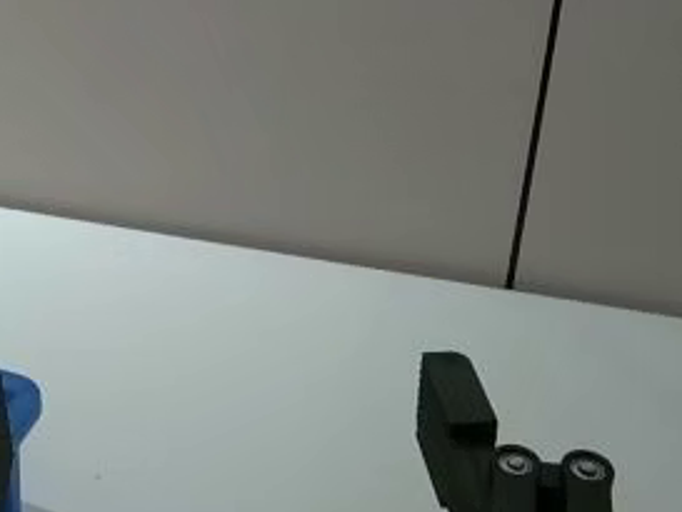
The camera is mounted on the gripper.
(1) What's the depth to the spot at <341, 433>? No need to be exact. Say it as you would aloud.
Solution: nineteen inches
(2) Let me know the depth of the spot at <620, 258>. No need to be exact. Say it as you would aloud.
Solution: twenty-four inches
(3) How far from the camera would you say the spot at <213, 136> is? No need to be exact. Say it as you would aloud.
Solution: twenty-four inches
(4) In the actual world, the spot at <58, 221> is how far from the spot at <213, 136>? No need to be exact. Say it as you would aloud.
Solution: five inches
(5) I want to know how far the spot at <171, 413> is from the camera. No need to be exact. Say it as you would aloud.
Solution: nineteen inches
